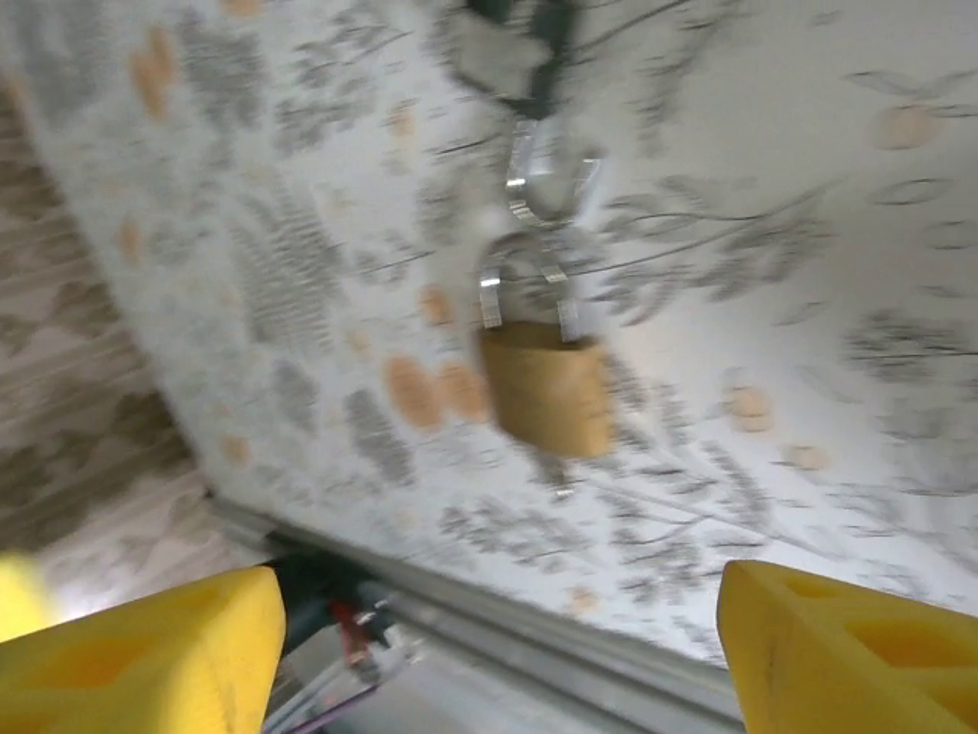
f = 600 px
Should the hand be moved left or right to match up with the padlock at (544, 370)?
Right
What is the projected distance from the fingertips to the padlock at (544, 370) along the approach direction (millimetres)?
About 98 mm
